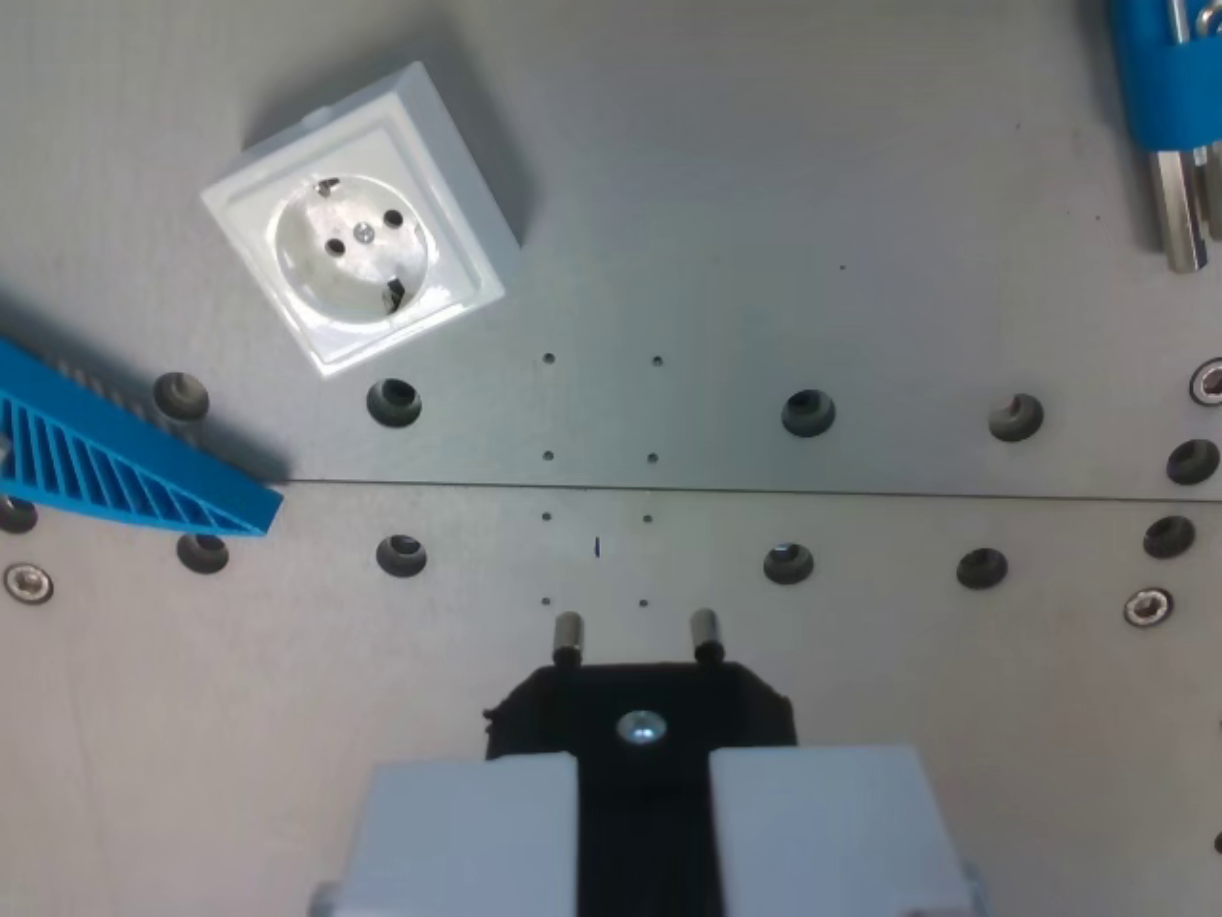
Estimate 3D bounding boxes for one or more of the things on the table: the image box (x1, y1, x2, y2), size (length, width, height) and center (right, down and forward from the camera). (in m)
- white power socket: [202, 63, 519, 374], [0.060, 0.059, 0.050], [-0.065, -0.068, 0.323] m

